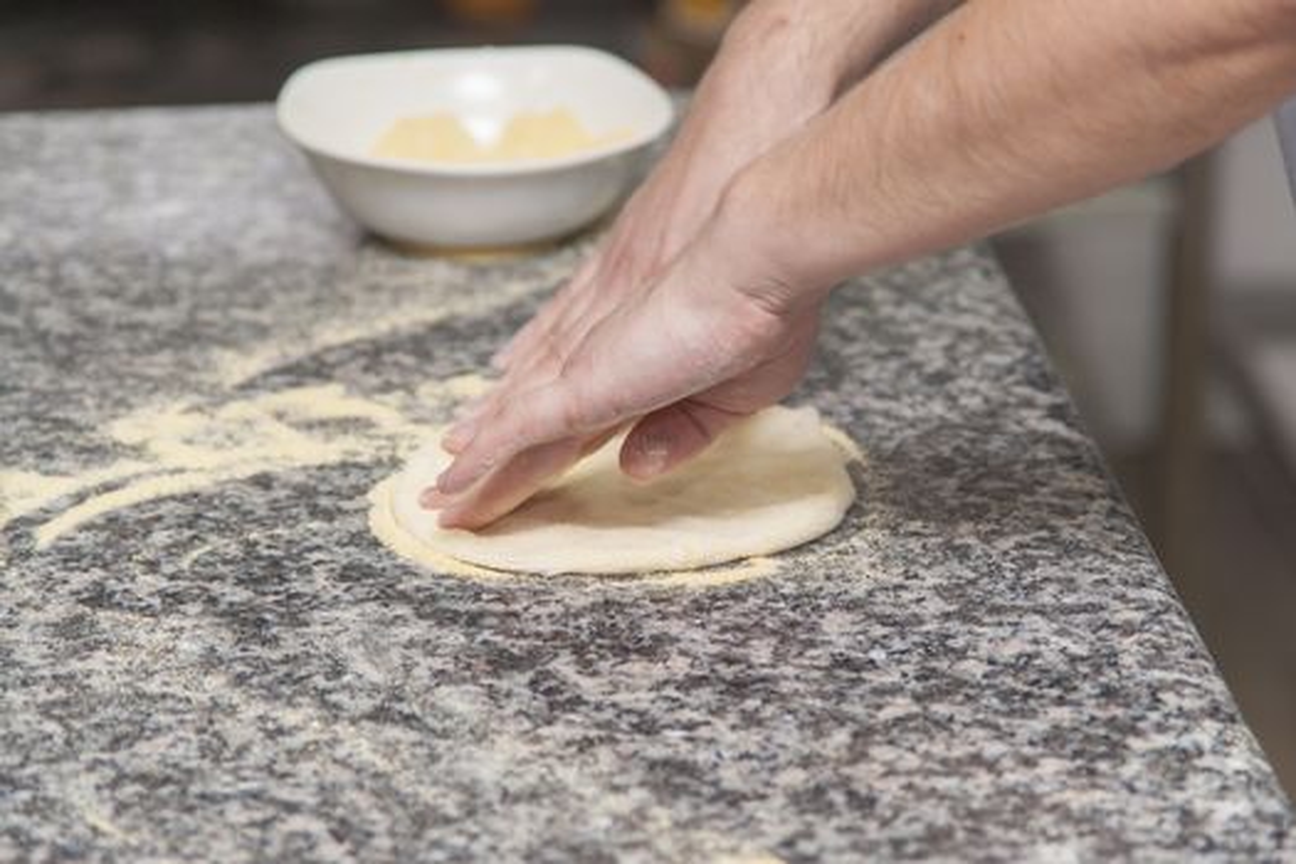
End to end, the white ceramic bowl at pixel (482, 102) spans about 0.2 metres.
The camera is separated from the white ceramic bowl at pixel (482, 102) by 1.6 metres.
The camera's distance to the round dough at pixel (662, 512) comes out to 1.2 metres.
